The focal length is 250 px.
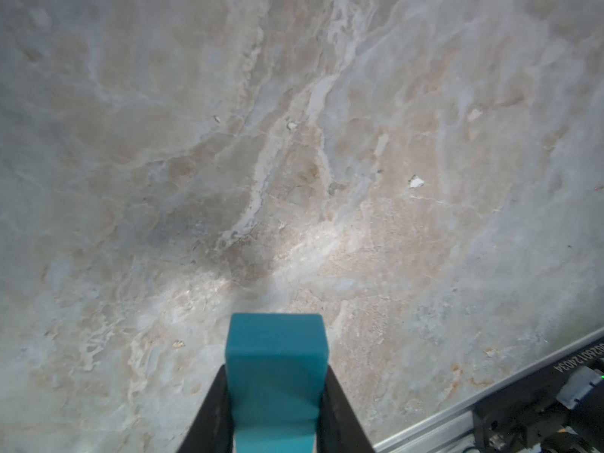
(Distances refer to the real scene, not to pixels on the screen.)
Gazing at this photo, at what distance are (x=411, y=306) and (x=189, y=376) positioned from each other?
0.143 meters

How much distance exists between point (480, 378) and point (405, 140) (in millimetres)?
195

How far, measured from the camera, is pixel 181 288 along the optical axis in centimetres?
12.3

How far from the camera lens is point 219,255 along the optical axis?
124 millimetres

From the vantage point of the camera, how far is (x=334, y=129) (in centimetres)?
12.4

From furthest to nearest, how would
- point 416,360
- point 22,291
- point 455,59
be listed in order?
point 416,360 → point 455,59 → point 22,291

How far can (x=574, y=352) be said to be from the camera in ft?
0.793

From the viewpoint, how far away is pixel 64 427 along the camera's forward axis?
12.5cm

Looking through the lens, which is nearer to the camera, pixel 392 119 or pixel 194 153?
pixel 194 153

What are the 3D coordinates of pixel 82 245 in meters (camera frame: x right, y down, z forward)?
(-0.099, 0.008, 0.104)

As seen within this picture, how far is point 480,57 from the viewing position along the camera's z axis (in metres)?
0.137

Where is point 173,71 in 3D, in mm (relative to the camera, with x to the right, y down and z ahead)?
(-52, -58, 98)

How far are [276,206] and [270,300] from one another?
5.0 cm

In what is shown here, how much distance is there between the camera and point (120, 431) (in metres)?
0.136

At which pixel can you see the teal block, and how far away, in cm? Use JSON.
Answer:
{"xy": [276, 344], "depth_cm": 7.2}

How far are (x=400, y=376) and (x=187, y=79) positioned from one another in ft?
0.708

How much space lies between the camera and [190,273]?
0.123 meters

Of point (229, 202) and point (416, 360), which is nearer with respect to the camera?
point (229, 202)
